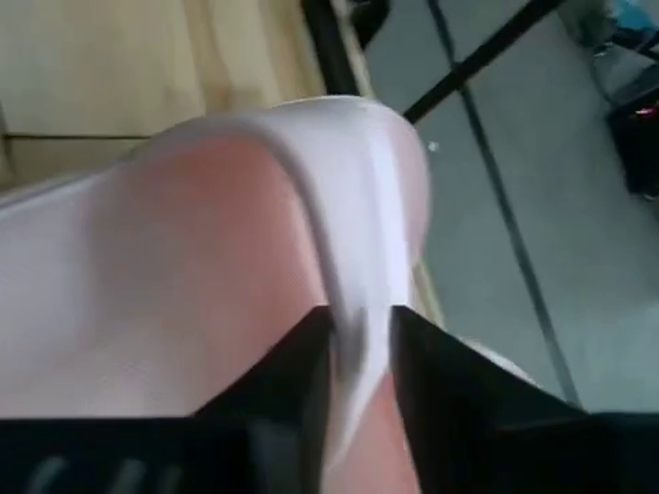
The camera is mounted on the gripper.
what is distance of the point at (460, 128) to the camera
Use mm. ~1795 mm
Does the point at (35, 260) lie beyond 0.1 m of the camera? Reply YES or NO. YES
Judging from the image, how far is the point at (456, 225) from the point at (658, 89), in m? ~1.553 m
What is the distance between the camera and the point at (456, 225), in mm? ~1626 mm
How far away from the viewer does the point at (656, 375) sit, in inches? ~76.7 in
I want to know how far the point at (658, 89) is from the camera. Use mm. ~2267 mm
